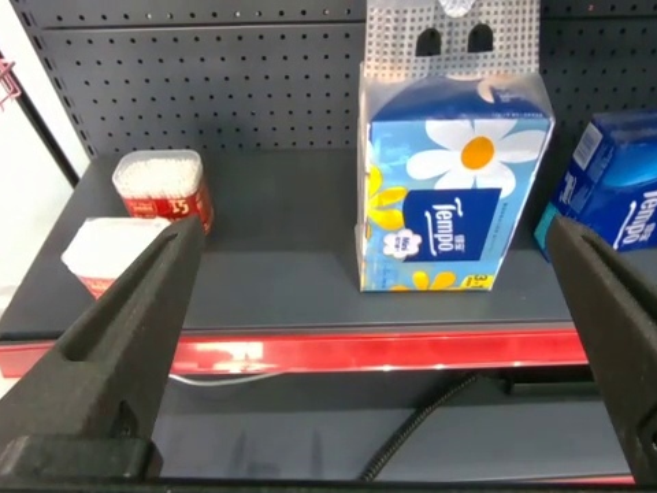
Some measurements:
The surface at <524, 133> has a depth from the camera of 32.2 centimetres.
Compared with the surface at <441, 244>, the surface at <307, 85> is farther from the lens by 15.4 centimetres.
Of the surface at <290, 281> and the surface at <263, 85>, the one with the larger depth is the surface at <263, 85>.
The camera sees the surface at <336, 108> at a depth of 58.1 centimetres.
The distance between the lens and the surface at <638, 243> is 48.8 centimetres.
